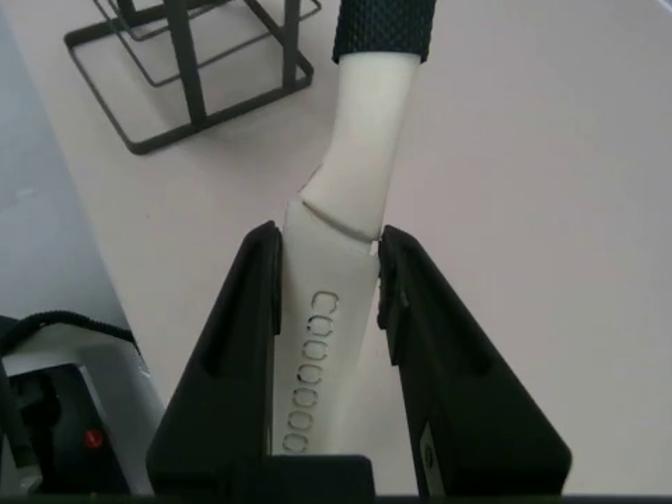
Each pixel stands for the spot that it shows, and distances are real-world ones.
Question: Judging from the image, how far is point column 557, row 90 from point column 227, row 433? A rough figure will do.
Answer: roughly 39 cm

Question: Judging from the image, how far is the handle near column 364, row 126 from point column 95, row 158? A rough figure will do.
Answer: roughly 24 cm

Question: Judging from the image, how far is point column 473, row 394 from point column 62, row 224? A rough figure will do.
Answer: roughly 116 cm

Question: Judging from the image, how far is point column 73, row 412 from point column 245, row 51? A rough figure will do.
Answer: roughly 63 cm

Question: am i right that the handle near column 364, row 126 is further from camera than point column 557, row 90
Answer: no

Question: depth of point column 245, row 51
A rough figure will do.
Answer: roughly 34 cm

